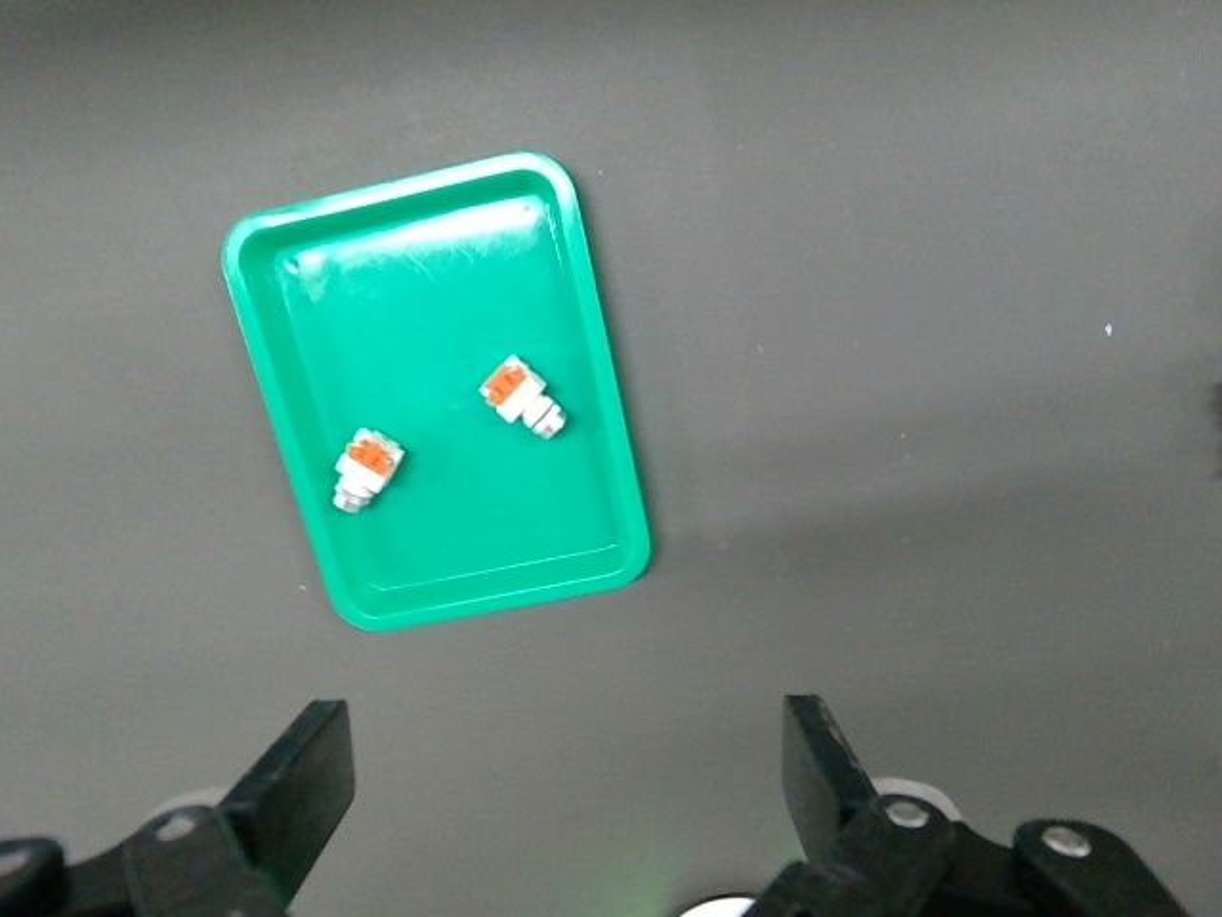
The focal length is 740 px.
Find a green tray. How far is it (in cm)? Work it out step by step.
Location: (384, 297)
Edge pixels: (388, 184), (488, 610)
Size in pixels = √((488 - 388)² + (610 - 184)²) = 438 px
Real size ≈ 33.1 cm
Distance from the camera = focal length · real size / size in pixels = 740 · 33.1 / 438 = 55.9 cm
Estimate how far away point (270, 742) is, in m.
0.666
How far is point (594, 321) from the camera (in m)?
0.538
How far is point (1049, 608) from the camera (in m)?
0.611
